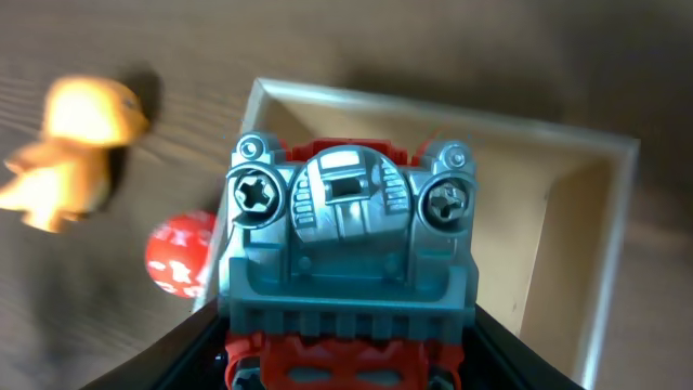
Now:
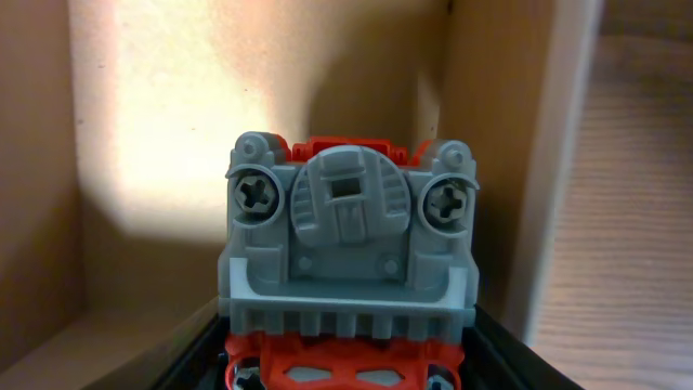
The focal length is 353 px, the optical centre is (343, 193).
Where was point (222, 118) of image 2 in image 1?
hidden
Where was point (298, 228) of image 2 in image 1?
moved
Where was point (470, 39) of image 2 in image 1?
[561, 222]
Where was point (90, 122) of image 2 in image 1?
hidden
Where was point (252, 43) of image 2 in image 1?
hidden
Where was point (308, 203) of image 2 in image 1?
moved
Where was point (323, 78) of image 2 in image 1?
hidden
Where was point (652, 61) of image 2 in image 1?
out of view
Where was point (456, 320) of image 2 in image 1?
on the gripper
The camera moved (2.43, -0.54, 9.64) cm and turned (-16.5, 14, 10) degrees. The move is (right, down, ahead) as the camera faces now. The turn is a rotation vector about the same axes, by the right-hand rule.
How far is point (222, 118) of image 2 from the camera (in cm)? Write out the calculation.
Same point in image 1: hidden, so can't triangulate
Depth ≈ 17.1 cm
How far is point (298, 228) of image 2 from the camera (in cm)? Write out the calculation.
Same point in image 1: it moved, so can't triangulate
Depth ≈ 6.8 cm
